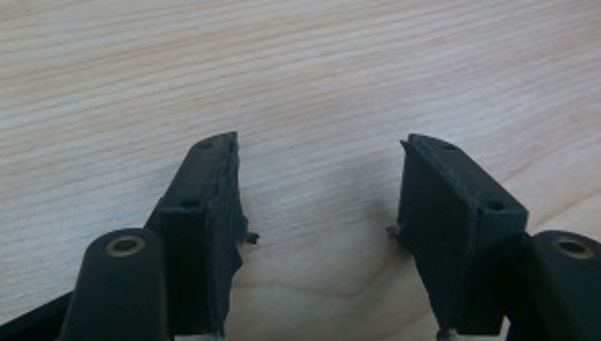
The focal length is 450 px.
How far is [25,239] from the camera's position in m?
0.105

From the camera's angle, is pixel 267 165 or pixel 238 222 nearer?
pixel 238 222

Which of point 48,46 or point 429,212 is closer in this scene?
point 429,212

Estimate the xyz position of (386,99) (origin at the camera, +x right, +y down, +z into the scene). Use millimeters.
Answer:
(24, -20, 127)

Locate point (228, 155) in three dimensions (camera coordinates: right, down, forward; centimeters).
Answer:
(-1.4, -0.3, 8.7)

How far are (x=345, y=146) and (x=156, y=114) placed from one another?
0.053m

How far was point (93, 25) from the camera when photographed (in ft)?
0.443

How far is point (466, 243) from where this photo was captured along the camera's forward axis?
0.071m

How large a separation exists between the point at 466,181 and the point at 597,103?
3.26 inches

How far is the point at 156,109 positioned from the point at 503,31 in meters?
0.109

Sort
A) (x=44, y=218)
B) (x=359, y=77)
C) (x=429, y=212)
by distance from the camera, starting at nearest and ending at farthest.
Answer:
(x=429, y=212) → (x=44, y=218) → (x=359, y=77)

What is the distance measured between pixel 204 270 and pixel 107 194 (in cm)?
5.4

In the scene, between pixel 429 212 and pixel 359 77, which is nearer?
pixel 429 212

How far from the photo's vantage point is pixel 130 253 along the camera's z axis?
0.065 metres

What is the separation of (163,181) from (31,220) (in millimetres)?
33

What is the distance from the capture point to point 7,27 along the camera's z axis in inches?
5.25

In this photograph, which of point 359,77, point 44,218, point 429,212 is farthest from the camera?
point 359,77

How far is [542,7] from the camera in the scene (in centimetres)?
14.6

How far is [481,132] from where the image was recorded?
0.408 feet

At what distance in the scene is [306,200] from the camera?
113 mm

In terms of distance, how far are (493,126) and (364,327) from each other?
66mm

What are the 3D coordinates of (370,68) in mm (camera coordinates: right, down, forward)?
(20, -30, 132)

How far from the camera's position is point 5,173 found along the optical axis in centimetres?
11.2
